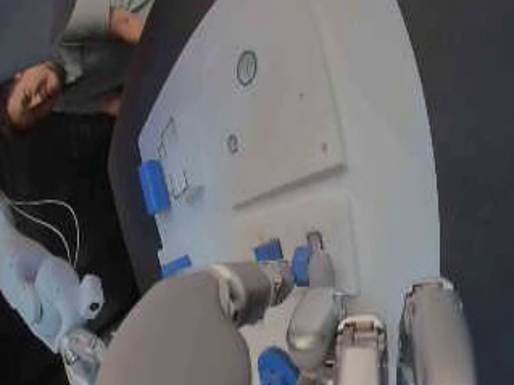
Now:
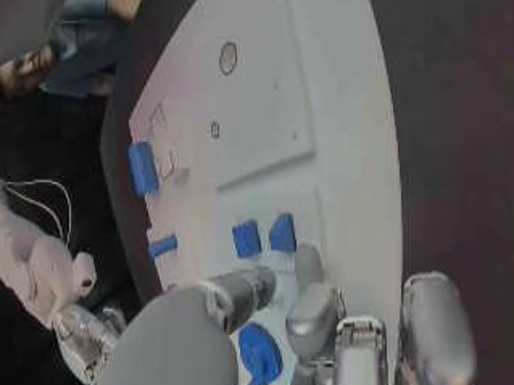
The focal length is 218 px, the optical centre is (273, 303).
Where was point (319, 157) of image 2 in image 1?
[351, 170]
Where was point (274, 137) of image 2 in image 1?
[301, 150]
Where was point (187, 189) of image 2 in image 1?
[202, 208]
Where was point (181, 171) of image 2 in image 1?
[195, 189]
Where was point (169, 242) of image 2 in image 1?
[183, 263]
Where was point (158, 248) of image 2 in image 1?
[170, 270]
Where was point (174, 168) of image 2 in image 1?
[188, 186]
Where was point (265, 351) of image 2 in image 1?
[286, 377]
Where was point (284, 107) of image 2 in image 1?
[311, 117]
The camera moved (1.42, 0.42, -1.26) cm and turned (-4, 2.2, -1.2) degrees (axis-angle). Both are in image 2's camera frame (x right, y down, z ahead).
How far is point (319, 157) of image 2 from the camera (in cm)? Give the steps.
Same point in image 1: (351, 170)
Lens distortion: too large to triangulate
Depth ≈ 13.1 cm
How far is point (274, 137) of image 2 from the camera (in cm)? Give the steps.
Same point in image 1: (301, 150)
Lens distortion: too large to triangulate
Depth ≈ 13.7 cm
